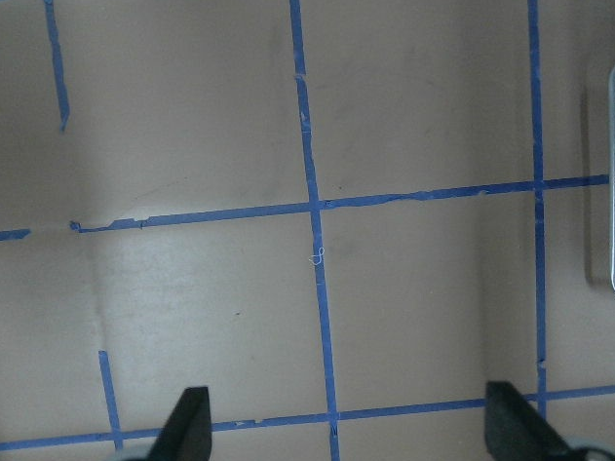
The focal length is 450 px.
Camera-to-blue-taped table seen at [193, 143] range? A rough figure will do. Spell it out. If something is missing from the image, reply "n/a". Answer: Four hundred seventy millimetres
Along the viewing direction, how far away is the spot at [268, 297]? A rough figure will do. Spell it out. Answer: Four hundred ninety-four millimetres
